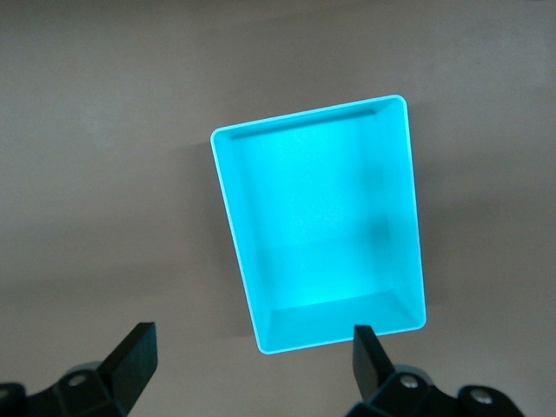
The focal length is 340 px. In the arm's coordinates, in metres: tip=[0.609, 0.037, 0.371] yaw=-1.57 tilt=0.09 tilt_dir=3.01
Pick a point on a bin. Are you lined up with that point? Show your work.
Bin: at (321, 218)
Spot straight below the gripper: (272, 207)
Gap right in the image ~ 0.069 m
Gap up in the image ~ -0.018 m
Image right, in the arm's axes = (cos(yaw), sin(yaw)) = (cos(-1.57), sin(-1.57)) = (0.001, -1.000)
Image up, in the arm's axes = (-sin(yaw), cos(yaw)) = (1.000, 0.001)
Move = gap right * image right + gap up * image up = 0.069 * (0.001, -1.000) + (-0.018) * (1.000, 0.001) = (-0.018, -0.069) m
Target = tip + move = (0.609, 0.037) + (-0.018, -0.069) = (0.591, -0.032) m
Length of the move = sqrt((-0.018)**2 + (-0.069)**2) = 0.071 m
Lined up (within 0.02 m)? 0.071 >= 0.02, so no
